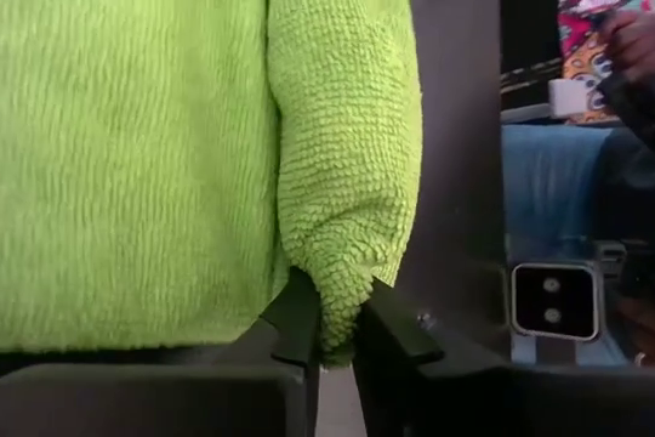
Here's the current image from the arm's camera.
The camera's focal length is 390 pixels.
Input: My fingers need to get to the green cloth at (161, 146). Left or right, up or down, forward or back, by how much each?
Output: Left by 46 mm, up by 38 mm, forward by 10 mm
